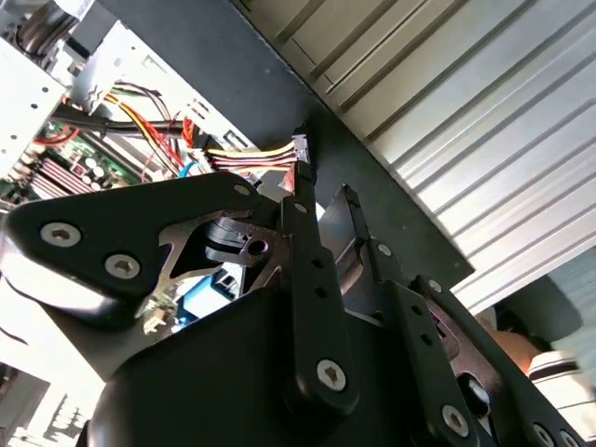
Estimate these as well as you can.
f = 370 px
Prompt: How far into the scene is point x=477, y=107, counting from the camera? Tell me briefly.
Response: Along the camera's viewing axis, point x=477, y=107 is 33.9cm out.

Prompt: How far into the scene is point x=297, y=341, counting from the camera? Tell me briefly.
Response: Along the camera's viewing axis, point x=297, y=341 is 6.8cm out.

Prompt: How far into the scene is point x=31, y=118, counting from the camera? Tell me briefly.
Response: Along the camera's viewing axis, point x=31, y=118 is 16.4cm out.

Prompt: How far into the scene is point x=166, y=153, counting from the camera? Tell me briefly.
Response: Along the camera's viewing axis, point x=166, y=153 is 26.4cm out.

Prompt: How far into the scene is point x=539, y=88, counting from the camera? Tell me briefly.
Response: Along the camera's viewing axis, point x=539, y=88 is 33.2cm out.

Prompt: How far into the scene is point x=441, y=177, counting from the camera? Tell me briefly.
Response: Along the camera's viewing axis, point x=441, y=177 is 37.7cm out.

